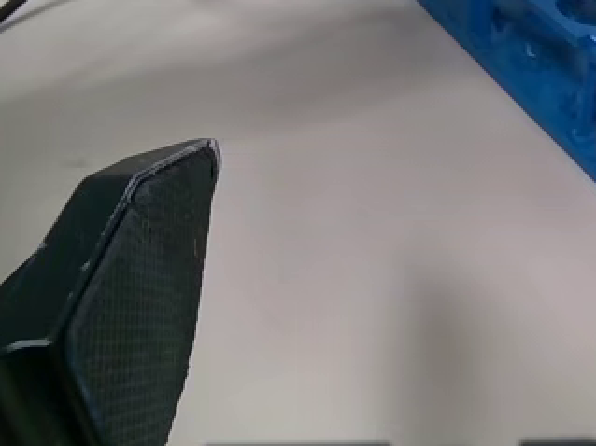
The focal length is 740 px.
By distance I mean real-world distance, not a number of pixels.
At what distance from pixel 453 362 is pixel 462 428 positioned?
18 millimetres

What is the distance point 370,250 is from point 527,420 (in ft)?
0.216

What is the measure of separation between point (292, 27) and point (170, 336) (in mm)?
243

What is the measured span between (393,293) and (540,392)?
4.7 centimetres

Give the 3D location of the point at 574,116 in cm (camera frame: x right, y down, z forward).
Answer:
(9.5, -3.6, 24.3)

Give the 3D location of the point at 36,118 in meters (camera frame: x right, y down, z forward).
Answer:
(-0.093, -0.038, 0.277)

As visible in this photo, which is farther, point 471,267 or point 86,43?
point 86,43

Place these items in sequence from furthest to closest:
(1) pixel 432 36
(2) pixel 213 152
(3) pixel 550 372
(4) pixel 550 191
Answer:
(1) pixel 432 36 → (4) pixel 550 191 → (3) pixel 550 372 → (2) pixel 213 152

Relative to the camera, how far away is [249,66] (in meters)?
0.290

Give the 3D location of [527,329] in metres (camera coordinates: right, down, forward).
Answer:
(0.060, 0.028, 0.189)

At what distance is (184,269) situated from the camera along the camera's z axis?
0.301ft

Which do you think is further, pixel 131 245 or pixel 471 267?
pixel 471 267

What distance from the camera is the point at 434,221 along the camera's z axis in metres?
0.221

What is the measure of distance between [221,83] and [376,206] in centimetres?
9.1

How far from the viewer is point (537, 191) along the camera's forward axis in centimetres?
22.7

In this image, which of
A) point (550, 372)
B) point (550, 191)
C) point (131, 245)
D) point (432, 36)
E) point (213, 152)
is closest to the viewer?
point (131, 245)

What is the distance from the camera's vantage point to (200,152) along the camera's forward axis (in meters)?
0.095

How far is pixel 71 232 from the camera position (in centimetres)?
7.4

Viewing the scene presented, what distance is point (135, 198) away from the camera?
0.078m

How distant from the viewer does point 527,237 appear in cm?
21.2

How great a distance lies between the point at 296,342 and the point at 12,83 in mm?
171

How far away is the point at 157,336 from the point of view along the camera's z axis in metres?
0.082

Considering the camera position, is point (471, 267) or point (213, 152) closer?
point (213, 152)
